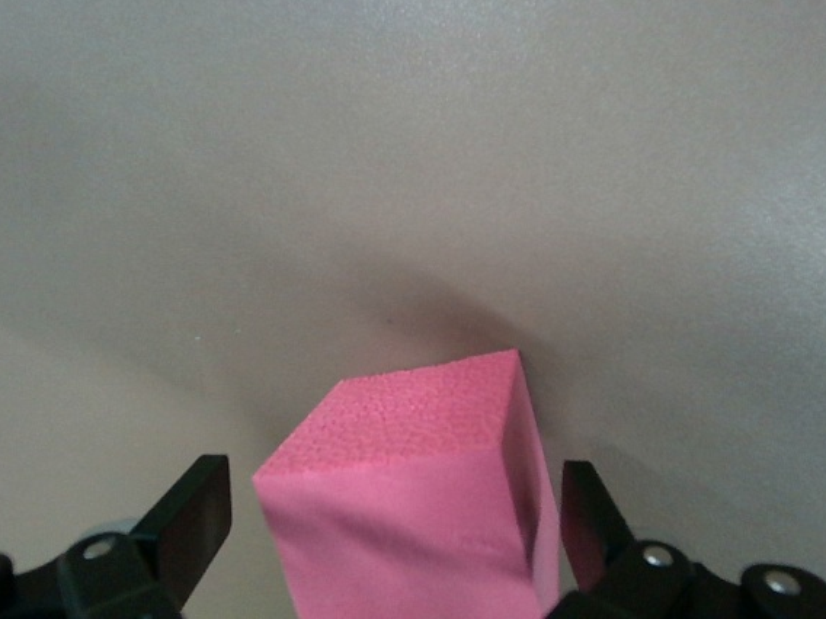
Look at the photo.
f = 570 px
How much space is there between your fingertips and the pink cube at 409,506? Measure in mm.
43
